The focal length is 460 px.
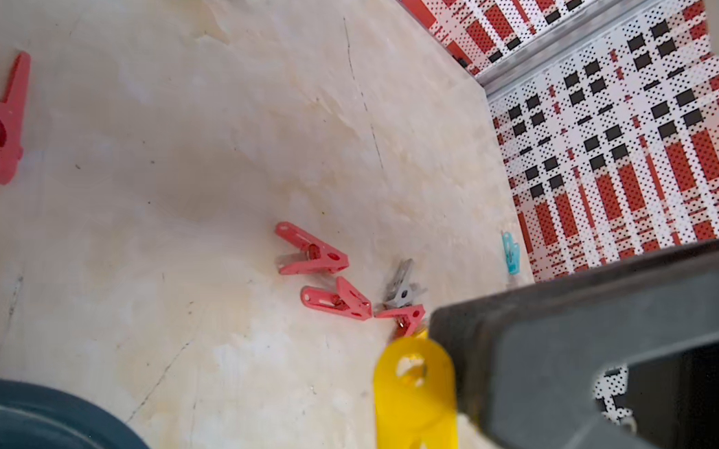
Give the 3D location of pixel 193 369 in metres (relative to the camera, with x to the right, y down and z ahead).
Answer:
(-0.077, 0.066, 0.225)

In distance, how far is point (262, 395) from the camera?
24.5cm

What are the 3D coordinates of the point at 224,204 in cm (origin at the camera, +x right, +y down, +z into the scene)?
(-7.3, -0.8, 27.8)

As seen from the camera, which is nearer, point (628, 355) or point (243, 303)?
point (628, 355)

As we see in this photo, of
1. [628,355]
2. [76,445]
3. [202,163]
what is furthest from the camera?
[202,163]

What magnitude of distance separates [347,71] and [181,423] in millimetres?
320

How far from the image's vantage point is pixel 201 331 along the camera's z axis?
9.30 inches

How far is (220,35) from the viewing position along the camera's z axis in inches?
13.02

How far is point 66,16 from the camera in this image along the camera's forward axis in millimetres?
253

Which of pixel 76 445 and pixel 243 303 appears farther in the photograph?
pixel 243 303

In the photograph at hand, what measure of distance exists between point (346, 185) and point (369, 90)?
12.4 centimetres

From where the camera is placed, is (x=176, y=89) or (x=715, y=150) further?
(x=715, y=150)

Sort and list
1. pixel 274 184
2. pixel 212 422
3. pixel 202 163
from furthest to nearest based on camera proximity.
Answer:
pixel 274 184, pixel 202 163, pixel 212 422

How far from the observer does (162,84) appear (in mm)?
280

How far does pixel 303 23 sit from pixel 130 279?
26.4 cm

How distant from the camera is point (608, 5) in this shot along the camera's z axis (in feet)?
2.293

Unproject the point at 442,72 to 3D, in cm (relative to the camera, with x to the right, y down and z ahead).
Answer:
(11.7, -18.7, 64.7)

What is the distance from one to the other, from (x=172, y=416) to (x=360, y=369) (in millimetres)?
129

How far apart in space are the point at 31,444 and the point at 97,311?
0.256 feet

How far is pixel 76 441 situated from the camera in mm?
131

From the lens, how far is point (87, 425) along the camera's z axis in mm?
127

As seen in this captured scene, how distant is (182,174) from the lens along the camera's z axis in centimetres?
26.5

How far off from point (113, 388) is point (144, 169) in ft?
0.332
